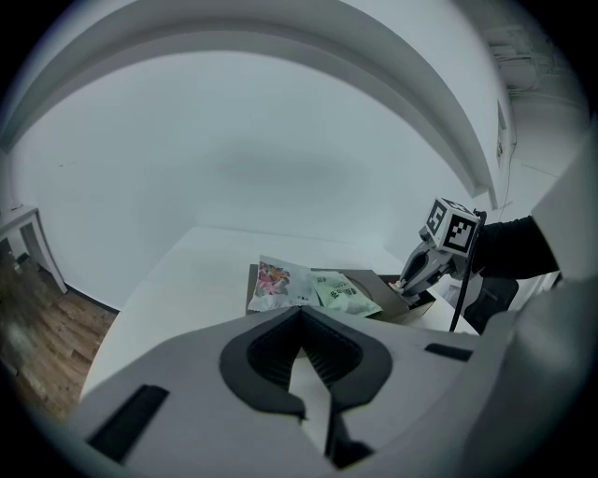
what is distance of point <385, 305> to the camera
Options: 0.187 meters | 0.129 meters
0.187 meters
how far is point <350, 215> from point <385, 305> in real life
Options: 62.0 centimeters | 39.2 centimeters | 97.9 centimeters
39.2 centimeters
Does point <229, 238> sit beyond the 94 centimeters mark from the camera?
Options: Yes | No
No
